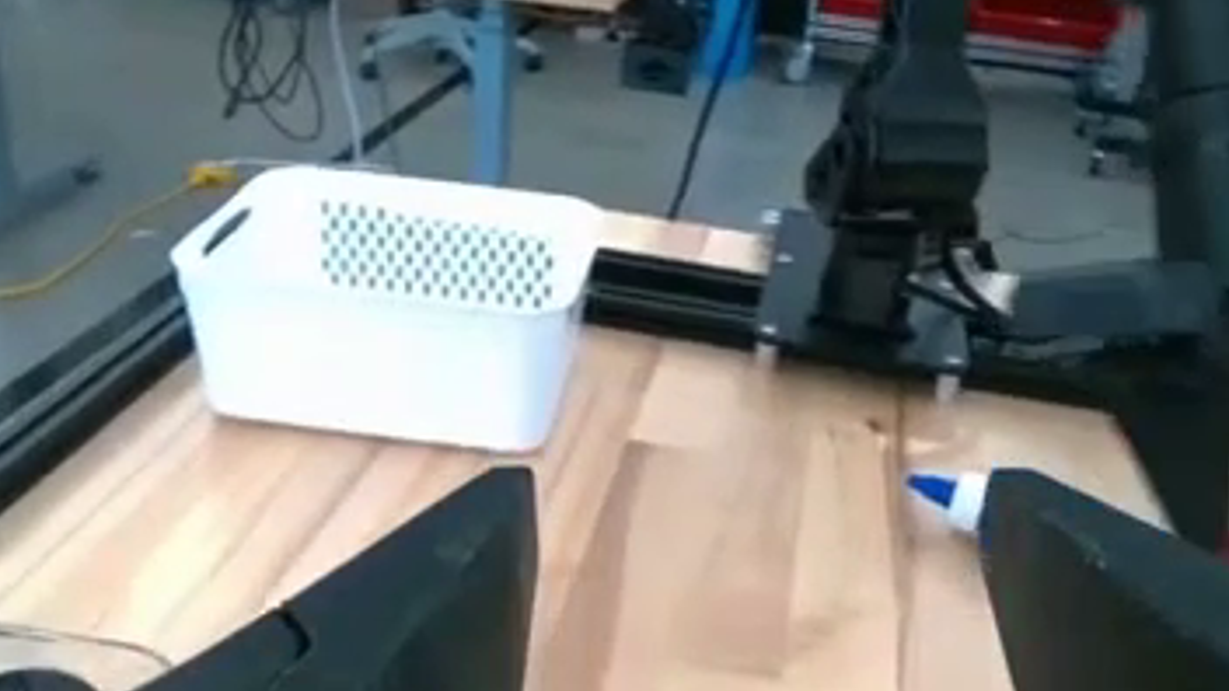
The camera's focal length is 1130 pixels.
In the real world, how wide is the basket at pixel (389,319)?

0.187 m.

